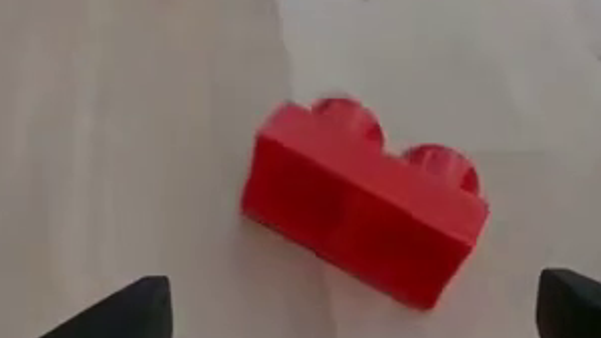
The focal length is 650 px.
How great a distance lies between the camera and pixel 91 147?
0.204m

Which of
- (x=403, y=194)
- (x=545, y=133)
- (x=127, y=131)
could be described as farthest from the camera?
(x=545, y=133)

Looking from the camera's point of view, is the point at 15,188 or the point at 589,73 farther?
the point at 589,73

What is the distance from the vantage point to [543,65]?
27.1 centimetres

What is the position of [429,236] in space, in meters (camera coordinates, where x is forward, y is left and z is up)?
(0.170, -0.033, -0.018)

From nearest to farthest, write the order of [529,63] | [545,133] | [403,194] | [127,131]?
[403,194] → [127,131] → [545,133] → [529,63]

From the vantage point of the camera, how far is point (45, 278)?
17.5cm

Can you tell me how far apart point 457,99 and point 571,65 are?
6.1 cm

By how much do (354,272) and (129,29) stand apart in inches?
4.87

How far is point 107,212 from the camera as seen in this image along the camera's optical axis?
19.1 centimetres

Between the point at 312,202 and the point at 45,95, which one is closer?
the point at 312,202

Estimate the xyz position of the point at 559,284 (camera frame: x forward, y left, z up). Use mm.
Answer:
(101, -40, -18)

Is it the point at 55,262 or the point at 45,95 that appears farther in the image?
the point at 45,95

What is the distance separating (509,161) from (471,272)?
51mm

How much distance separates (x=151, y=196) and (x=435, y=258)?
3.37 inches

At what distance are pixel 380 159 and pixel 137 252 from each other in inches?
2.88

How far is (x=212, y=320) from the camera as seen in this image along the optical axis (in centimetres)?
17.6

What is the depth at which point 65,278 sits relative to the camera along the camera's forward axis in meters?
0.176

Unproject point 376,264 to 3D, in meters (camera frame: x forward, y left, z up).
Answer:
(0.184, -0.021, -0.027)

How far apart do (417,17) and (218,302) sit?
0.508 feet

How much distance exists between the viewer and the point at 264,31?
0.253m

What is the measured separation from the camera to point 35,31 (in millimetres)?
231

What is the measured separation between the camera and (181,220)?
0.194 metres
